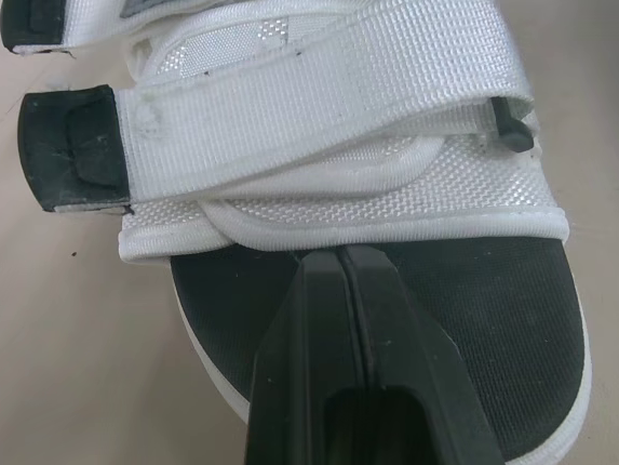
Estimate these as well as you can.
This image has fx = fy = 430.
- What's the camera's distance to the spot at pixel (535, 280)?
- 9.4 centimetres
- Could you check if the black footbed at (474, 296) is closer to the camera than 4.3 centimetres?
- no
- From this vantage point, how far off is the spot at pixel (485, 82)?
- 7.7 centimetres
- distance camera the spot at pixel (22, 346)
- 13.8 centimetres
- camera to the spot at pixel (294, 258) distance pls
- 10.2 centimetres
